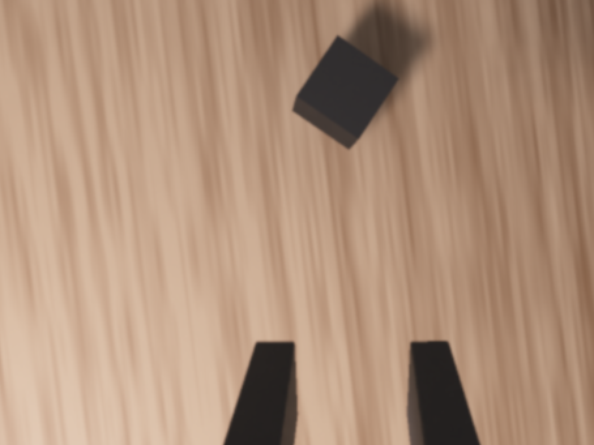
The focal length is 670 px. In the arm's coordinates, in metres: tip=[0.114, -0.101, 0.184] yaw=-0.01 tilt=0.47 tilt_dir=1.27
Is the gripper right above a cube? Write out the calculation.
Cube: at (343, 93)
Going straight down, the gripper lands at: (302, 310)
Offset right in the image ~ 0.012 m
Offset up in the image ~ 0.079 m
Image right, in the arm's axes = (cos(yaw), sin(yaw)) = (cos(-0.01), sin(-0.01)) = (1.000, -0.010)
Image up, in the arm's axes = (-sin(yaw), cos(yaw)) = (0.010, 1.000)
Move = offset right * image right + offset up * image up = 0.012 * (1.000, -0.010) + 0.079 * (0.010, 1.000) = (0.013, 0.079) m
Target = tip + move = (0.114, -0.101) + (0.013, 0.079) = (0.127, -0.022) m
Distance to move = sqrt(0.013**2 + 0.079**2) = 0.080 m
Lined up (within 0.02 m)? 0.080 >= 0.02, so no
